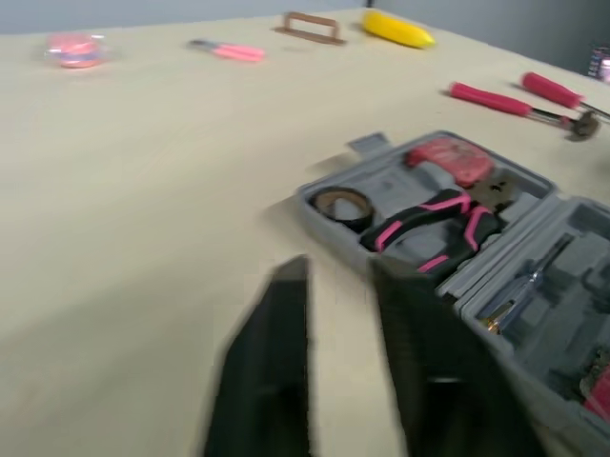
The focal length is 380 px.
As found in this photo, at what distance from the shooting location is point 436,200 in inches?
10.39

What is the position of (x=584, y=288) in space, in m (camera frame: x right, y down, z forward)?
(0.170, 0.035, 0.227)

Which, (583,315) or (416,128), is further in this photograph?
(416,128)

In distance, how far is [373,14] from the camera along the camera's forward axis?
2.185ft

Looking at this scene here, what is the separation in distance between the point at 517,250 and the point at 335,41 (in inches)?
19.76

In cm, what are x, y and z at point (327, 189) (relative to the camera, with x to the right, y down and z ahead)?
(1.5, -2.9, 27.2)

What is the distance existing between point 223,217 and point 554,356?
8.23 inches

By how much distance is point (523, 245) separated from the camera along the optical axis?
0.238 meters

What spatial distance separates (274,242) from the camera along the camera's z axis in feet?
0.797

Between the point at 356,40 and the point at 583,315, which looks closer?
the point at 583,315

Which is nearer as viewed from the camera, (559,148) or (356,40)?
(559,148)

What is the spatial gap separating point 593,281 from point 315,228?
17.7cm

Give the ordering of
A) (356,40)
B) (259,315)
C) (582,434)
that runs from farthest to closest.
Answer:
(356,40) > (582,434) > (259,315)

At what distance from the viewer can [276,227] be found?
10.02 inches

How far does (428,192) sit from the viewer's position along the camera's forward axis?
0.941 feet

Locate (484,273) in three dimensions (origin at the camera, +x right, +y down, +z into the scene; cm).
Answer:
(10.3, 2.5, 21.5)

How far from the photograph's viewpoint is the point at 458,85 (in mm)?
484

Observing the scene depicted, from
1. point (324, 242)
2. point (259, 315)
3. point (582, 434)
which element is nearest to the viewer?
point (259, 315)

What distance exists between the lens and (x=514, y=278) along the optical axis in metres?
0.220

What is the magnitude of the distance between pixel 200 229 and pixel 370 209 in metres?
0.114

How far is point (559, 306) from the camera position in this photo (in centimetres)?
21.5

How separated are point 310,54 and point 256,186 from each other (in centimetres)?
35.7
